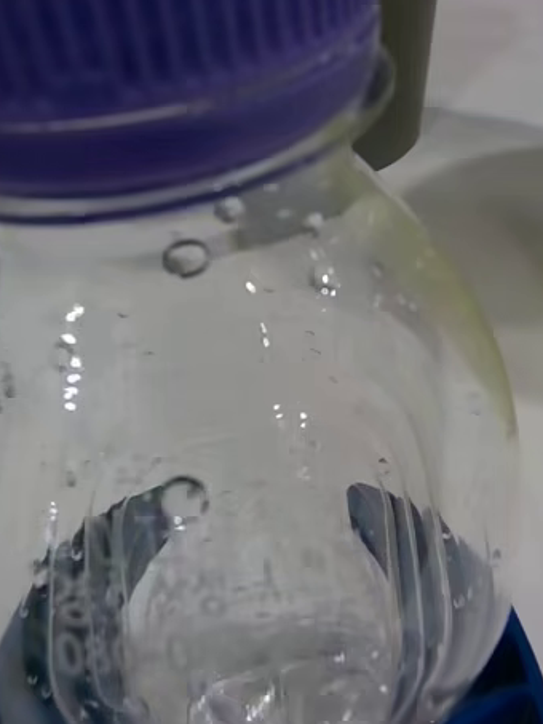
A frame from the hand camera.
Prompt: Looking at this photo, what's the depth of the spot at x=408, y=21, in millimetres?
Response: 319

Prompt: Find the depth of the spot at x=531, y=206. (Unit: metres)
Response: 0.351

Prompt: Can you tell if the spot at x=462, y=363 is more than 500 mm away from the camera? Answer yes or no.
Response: no

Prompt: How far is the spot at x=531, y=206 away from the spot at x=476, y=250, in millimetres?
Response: 54

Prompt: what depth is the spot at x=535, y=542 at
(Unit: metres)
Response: 0.211

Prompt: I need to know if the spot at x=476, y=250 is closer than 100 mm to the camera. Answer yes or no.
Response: no

